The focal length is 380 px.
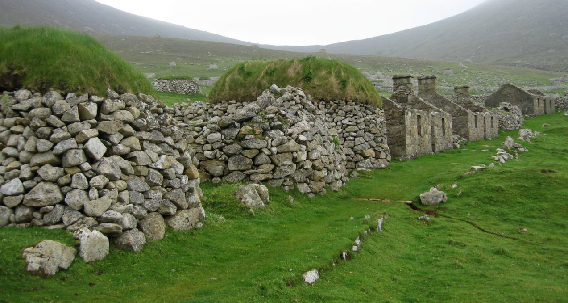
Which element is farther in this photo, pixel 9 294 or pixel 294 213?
pixel 294 213

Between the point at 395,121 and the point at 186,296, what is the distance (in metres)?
20.2

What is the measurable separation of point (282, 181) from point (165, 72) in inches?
2108

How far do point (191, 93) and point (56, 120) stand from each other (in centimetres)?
3267

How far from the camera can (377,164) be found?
67.5 feet

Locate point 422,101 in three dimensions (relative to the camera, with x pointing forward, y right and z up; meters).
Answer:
(28.59, 10.40, 3.73)

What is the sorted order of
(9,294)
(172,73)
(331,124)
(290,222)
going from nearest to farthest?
(9,294)
(290,222)
(331,124)
(172,73)

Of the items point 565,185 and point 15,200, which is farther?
point 565,185

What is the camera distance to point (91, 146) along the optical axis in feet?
25.6

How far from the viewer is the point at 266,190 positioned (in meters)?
11.5

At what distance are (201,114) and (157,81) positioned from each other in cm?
2707

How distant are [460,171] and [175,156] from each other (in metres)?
13.1

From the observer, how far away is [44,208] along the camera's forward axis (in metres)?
7.17

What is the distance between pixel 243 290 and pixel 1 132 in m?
5.84

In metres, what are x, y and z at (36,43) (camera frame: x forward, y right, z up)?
(8.86, -5.75, 2.50)

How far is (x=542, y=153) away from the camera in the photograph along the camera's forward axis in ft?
78.6

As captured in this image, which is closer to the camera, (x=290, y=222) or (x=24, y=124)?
(x=24, y=124)

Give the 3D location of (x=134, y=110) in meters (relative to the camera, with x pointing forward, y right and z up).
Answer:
(9.04, -3.53, 0.98)

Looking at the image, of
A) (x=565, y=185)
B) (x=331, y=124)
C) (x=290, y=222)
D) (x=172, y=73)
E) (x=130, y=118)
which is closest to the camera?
(x=130, y=118)

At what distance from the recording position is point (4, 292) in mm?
5570

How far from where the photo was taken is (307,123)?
47.9 feet

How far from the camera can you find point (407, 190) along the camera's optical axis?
16.1 m

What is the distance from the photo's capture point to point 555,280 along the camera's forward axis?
7512mm
